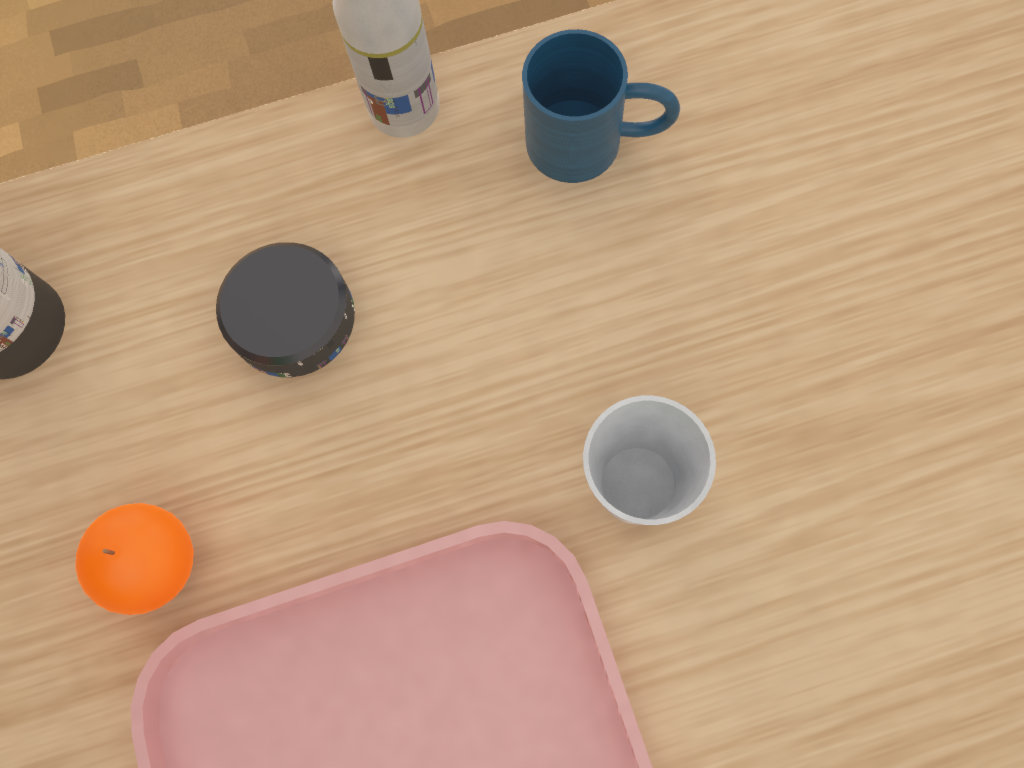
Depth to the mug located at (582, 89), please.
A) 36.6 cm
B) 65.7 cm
B
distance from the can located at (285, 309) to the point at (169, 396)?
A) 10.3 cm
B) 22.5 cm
A
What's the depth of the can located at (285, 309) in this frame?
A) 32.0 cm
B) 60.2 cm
B
